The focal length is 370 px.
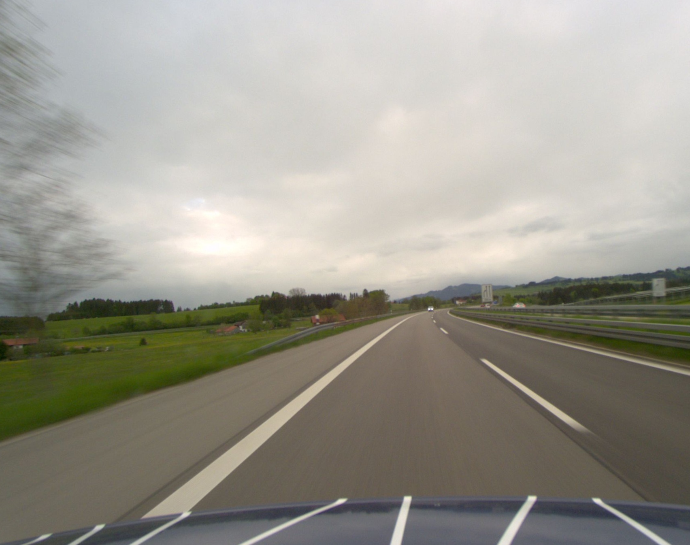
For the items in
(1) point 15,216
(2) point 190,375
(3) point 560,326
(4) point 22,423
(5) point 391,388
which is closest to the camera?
(4) point 22,423

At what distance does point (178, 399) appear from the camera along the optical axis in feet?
25.4

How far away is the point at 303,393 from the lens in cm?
755

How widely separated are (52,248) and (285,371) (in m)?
8.58

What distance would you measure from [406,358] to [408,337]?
30.4 feet

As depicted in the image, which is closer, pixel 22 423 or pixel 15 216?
pixel 22 423

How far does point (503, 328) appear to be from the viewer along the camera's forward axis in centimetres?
2349

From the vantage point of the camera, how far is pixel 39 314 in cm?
1221

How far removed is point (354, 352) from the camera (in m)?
14.2

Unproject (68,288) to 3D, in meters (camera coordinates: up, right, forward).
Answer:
(-0.58, -7.83, 12.36)

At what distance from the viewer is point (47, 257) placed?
12.8 metres

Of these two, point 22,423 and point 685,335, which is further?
point 685,335

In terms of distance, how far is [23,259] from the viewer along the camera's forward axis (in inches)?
540

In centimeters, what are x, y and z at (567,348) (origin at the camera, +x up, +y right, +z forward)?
(-269, 804, 1193)

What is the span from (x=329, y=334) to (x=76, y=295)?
1317 cm

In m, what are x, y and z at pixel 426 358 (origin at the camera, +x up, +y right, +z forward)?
(-2.70, 2.62, 11.17)

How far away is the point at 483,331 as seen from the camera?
21.7 meters

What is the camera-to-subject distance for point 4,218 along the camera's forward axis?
1065 centimetres

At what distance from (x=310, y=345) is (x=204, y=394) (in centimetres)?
1028

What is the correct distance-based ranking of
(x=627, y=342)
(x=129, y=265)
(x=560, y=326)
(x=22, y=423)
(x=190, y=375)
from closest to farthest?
1. (x=22, y=423)
2. (x=190, y=375)
3. (x=627, y=342)
4. (x=129, y=265)
5. (x=560, y=326)

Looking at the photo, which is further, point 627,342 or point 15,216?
point 15,216

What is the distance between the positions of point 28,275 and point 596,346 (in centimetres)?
1725

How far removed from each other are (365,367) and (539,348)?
22.5 ft
